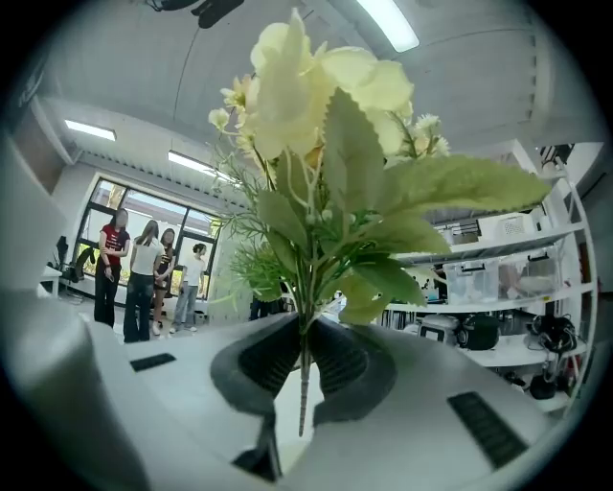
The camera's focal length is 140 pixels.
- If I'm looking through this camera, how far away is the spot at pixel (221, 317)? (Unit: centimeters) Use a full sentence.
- The spot at pixel (221, 317) is at a depth of 263.2 centimeters.
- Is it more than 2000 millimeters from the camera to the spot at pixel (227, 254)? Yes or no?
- yes
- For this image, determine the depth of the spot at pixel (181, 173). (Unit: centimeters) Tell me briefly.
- The depth of the spot at pixel (181, 173) is 225.1 centimeters.
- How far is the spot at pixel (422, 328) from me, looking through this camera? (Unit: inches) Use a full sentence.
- Seen from the camera, the spot at pixel (422, 328) lies at a depth of 36.2 inches.
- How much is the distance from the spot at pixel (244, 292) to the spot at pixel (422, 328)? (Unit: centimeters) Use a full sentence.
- Measured point to point, the spot at pixel (244, 292) and the spot at pixel (422, 328) are 322.0 centimeters apart.
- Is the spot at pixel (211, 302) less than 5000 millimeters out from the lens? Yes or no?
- yes
